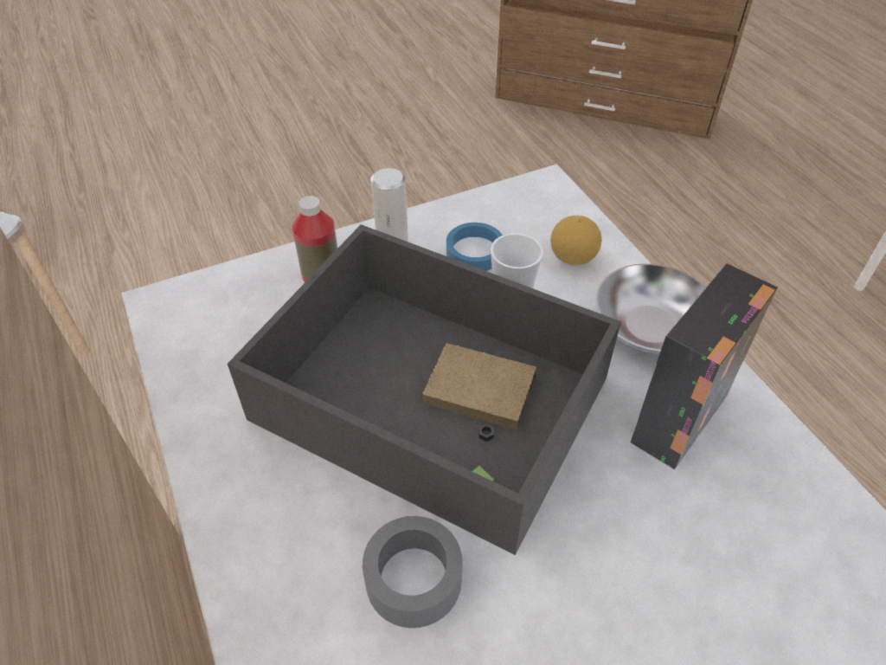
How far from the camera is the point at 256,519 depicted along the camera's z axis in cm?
90.9

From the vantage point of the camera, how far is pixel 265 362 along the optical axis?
0.97 meters

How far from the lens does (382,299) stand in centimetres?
115.2

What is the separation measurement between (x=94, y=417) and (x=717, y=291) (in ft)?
3.17

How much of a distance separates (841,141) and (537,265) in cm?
220.5

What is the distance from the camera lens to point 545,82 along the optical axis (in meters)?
2.79

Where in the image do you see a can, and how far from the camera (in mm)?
[390, 203], 1146 mm

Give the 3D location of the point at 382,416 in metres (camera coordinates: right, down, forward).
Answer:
(-0.081, 0.114, 1.005)

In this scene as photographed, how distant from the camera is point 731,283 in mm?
874

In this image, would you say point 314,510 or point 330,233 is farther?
point 330,233

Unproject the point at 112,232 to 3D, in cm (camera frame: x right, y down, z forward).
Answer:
(-106.4, -32.1, 239.8)

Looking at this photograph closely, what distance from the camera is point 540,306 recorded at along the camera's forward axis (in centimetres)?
100.3

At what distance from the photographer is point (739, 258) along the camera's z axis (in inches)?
90.89

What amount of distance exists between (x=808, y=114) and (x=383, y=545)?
8.847 feet

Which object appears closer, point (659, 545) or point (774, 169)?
point (659, 545)

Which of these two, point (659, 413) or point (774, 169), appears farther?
point (774, 169)

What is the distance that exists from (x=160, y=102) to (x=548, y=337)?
242.3 cm

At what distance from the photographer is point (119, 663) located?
85.8 cm
